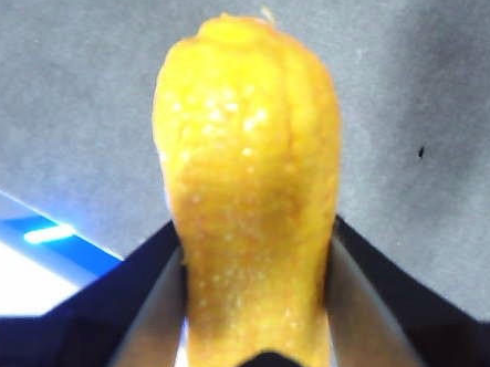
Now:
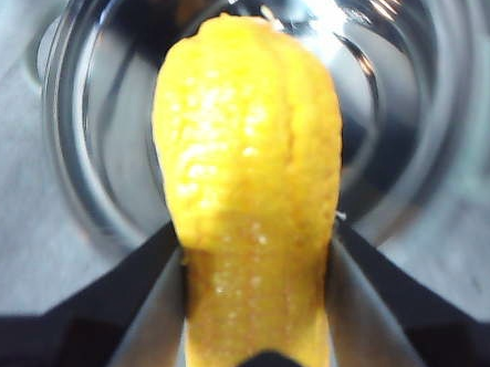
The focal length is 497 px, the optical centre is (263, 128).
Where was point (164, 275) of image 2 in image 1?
on the gripper
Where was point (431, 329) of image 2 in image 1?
on the gripper
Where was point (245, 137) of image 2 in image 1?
moved
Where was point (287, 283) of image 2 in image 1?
moved
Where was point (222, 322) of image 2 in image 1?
moved
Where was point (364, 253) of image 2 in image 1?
on the gripper
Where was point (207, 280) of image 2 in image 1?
moved
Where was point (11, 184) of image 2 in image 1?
out of view
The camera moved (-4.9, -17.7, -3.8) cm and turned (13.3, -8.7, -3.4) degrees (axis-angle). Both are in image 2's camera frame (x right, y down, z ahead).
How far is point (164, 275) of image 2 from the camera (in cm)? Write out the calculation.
In image 1: it moves with the camera, so can't triangulate
Depth ≈ 9.6 cm
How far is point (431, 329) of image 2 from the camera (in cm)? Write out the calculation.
In image 1: it moves with the camera, so can't triangulate
Depth ≈ 7.2 cm
